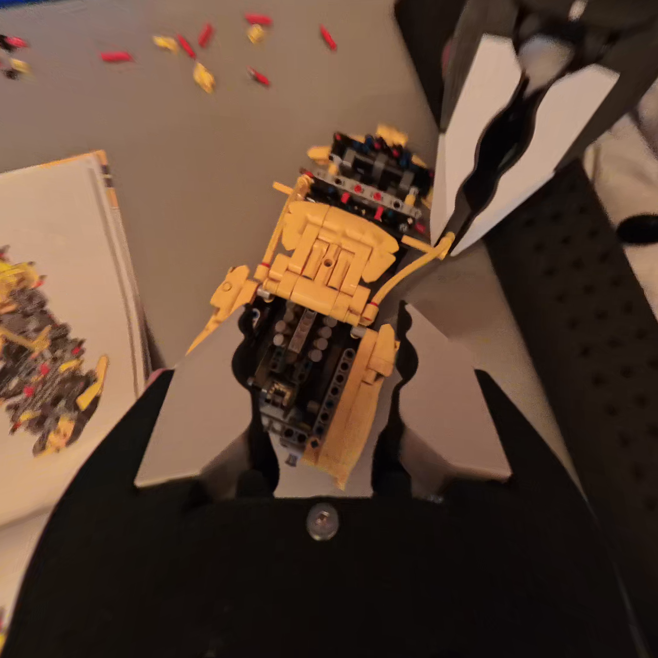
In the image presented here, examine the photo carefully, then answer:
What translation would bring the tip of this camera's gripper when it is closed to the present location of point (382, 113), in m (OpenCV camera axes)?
(0.050, -0.183, 0.101)

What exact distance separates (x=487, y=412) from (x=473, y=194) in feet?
0.745

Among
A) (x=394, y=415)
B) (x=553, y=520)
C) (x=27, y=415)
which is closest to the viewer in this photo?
(x=553, y=520)

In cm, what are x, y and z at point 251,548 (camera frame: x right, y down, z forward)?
(-1.3, 3.7, 4.6)

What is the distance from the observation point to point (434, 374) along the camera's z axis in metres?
0.088

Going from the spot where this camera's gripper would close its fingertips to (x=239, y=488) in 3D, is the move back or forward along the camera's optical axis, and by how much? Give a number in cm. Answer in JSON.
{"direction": "back", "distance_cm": 9.4}

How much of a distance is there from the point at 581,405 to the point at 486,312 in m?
0.090

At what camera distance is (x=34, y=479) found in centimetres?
17.0

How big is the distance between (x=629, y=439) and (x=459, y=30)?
272mm

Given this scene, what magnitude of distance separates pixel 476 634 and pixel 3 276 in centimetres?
32.6

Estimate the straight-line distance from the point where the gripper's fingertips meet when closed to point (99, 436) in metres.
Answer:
0.171

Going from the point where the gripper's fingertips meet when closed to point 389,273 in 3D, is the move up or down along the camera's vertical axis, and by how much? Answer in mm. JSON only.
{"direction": "up", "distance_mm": 25}

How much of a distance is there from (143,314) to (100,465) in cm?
17.9

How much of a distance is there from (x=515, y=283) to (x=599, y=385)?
9.2 centimetres

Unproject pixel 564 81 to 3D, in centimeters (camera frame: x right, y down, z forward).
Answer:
(11.2, -11.8, 13.1)

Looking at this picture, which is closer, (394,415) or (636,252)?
(394,415)

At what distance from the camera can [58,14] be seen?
25.5 cm

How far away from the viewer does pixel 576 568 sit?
0.047 m

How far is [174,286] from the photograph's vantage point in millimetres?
215

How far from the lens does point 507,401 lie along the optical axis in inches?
3.10

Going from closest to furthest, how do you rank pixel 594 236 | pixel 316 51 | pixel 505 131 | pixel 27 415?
pixel 27 415 < pixel 594 236 < pixel 505 131 < pixel 316 51

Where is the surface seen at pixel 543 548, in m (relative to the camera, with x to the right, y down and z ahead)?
(0.039, 0.040, 0.050)

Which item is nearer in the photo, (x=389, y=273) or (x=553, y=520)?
(x=553, y=520)

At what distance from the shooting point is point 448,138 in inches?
6.06

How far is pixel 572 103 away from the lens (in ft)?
0.439

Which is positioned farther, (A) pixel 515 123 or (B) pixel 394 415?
(A) pixel 515 123

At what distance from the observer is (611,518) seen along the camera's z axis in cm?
19.0
